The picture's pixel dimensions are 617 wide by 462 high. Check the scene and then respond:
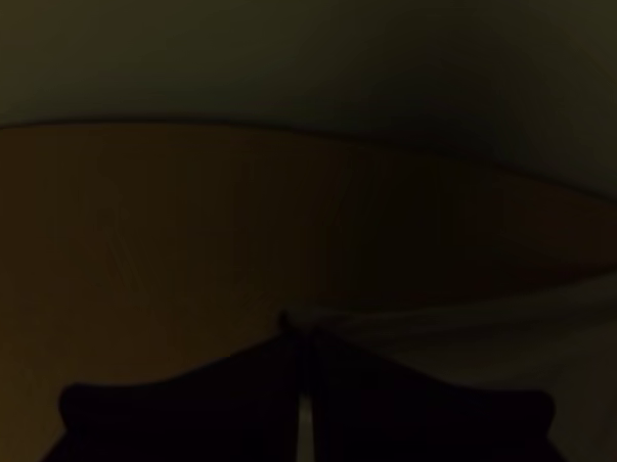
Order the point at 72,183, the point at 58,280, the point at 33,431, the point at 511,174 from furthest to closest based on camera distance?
the point at 511,174 → the point at 72,183 → the point at 58,280 → the point at 33,431

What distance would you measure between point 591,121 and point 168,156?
1.224 ft

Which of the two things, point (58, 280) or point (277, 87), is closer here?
point (58, 280)

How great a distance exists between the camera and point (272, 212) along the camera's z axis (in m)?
0.21

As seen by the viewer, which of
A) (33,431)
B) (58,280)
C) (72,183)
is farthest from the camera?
(72,183)

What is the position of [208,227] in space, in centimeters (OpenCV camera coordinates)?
(-5.9, -0.2, 20.3)

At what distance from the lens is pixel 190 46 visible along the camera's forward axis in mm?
195

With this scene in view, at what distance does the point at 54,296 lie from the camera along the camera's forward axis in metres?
0.16

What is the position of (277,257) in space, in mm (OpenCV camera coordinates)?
(-18, 15, 202)

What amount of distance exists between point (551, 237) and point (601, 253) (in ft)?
0.28

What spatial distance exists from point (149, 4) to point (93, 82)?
8.2cm

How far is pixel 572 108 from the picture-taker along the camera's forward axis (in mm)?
239

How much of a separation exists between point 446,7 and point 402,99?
85 mm

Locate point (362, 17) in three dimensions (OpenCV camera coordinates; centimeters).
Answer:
(3.3, -12.9, 18.4)

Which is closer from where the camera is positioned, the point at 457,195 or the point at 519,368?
the point at 519,368

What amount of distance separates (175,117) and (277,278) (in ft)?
0.51

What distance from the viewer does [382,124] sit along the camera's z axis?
0.27m

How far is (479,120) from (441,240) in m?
0.12

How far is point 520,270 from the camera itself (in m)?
0.23

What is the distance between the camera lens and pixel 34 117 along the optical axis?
220mm

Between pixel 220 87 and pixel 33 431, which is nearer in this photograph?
pixel 33 431

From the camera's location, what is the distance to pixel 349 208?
8.95 inches

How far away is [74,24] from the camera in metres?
0.16
